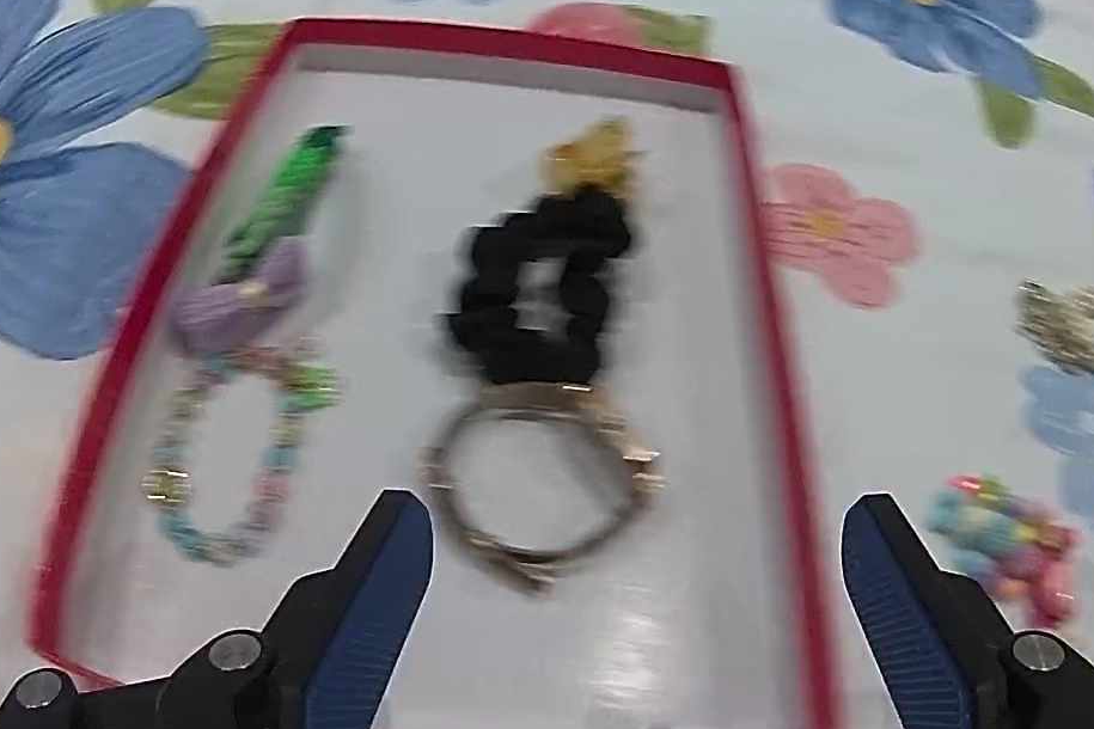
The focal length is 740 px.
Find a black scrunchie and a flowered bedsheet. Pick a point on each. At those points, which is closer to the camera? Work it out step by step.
Black scrunchie: pixel (581, 227), depth ≈ 25.2 cm
Flowered bedsheet: pixel (1032, 6), depth ≈ 51.7 cm
Depths: 25.2 < 51.7
Answer: black scrunchie
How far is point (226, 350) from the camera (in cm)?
21.8
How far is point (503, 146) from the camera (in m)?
0.308
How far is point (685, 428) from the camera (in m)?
0.242
